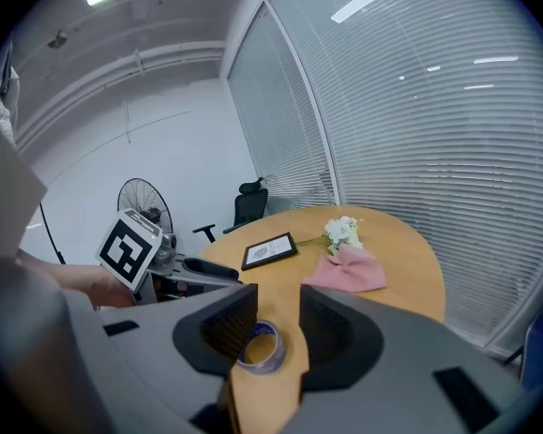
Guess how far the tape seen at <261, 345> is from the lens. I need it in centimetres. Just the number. 21.3
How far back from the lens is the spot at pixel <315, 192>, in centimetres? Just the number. 97.4
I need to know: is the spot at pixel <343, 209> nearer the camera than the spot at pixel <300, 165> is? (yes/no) Yes.
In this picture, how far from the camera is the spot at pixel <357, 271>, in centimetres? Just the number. 27.9
